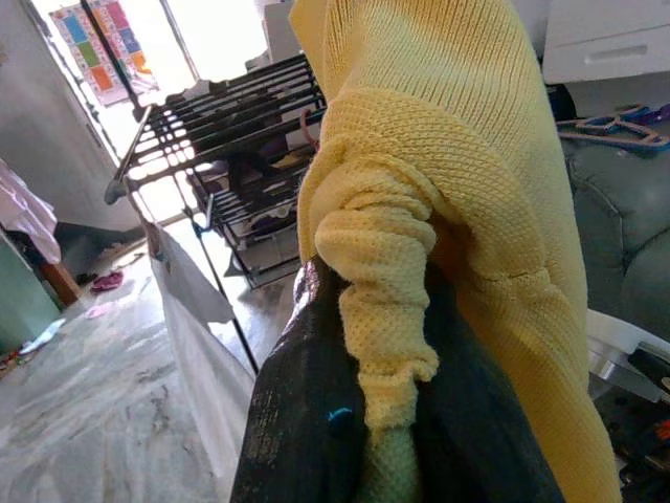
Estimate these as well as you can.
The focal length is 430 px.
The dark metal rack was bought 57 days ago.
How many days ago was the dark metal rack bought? 57 days ago
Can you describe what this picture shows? A wrist or gripper camera view shows a bunched yellow knit in front of black material, with a dark rack, a shiny floor and a bright opening behind.
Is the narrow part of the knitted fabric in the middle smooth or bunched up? It is bunched up into thick folds.
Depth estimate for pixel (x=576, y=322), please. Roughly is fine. Approximately 0.09 m
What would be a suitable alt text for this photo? A yellow knitted garment is held up close to the camera in a room with a drying rack.
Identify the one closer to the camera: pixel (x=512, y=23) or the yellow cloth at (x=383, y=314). The yellow cloth at (x=383, y=314)
